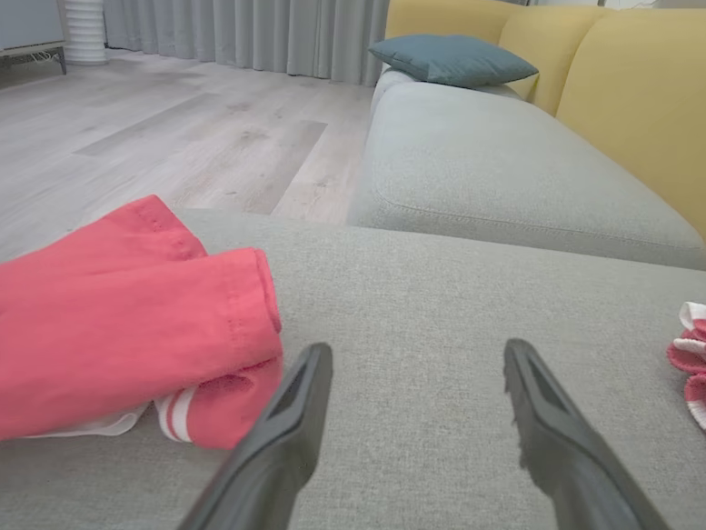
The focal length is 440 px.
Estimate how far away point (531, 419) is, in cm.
8.0
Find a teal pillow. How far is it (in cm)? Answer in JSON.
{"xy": [462, 62], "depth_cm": 151.1}
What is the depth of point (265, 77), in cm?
302.4
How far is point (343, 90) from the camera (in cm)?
305.6
